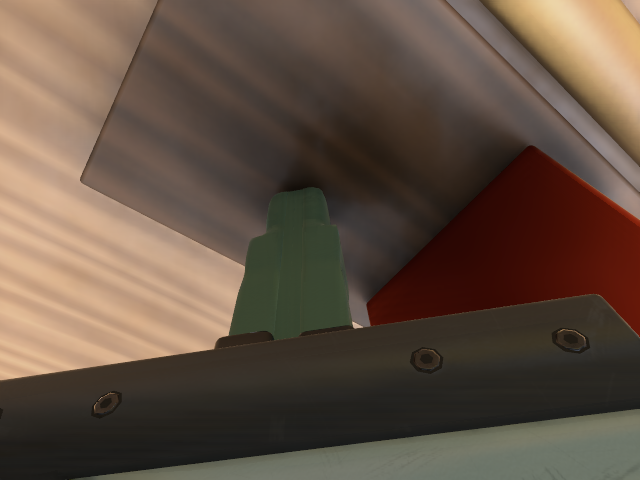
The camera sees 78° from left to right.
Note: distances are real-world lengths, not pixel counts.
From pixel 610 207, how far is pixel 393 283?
0.276ft

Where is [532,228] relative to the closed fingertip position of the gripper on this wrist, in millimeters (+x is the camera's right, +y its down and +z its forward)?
(73, 7, -30)

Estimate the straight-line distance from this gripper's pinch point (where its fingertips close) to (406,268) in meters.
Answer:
0.05

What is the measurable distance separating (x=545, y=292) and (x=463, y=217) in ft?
0.17

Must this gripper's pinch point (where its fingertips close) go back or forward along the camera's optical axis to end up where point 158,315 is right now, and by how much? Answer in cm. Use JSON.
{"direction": "forward", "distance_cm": 5.5}

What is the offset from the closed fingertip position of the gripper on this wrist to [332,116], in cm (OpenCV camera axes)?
(1.2, -3.1, -1.8)

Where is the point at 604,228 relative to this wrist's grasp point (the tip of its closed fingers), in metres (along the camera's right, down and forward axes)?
(0.081, 0.008, -0.050)

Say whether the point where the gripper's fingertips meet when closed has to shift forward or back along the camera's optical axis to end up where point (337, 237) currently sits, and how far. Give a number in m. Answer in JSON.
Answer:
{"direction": "back", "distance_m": 0.038}

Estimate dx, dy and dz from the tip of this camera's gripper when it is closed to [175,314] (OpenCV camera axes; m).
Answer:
(-0.069, 0.050, 0.055)

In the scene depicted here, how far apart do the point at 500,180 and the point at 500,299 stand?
49 millimetres

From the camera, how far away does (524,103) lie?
0.14 meters

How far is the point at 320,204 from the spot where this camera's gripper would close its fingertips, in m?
0.02

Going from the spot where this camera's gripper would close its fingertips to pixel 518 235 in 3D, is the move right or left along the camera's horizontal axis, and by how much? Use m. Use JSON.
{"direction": "right", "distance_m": 0.070}

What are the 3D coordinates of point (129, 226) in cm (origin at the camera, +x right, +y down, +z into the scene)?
(-8.5, -0.6, 17.7)

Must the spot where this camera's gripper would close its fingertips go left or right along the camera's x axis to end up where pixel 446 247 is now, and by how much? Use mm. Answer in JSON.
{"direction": "right", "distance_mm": 56}

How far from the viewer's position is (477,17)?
0.14 metres

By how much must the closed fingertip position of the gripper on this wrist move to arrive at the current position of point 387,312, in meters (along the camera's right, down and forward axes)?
(0.035, 0.041, 0.011)

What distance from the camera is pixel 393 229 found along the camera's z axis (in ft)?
0.53

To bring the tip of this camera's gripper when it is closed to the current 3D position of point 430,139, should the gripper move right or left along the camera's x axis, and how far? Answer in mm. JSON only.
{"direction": "right", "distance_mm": 47}

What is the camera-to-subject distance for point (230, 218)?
154mm
